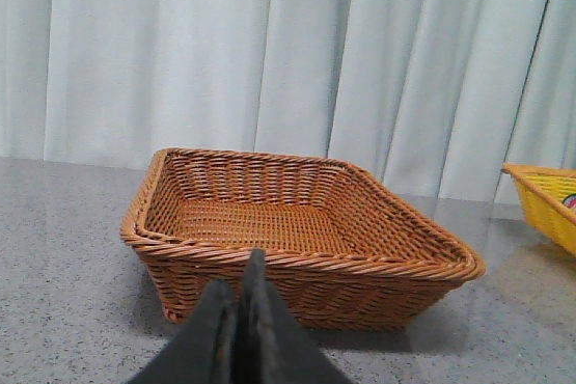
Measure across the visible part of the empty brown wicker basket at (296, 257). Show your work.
Actual size ≈ 24.1 cm
Edges: (120, 232), (472, 248)
Apparent size = sqrt((472 - 120)^2 + (248 - 232)^2) = 352 px
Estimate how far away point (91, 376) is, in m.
0.284
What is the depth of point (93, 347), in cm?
31.1
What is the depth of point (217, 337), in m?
0.092
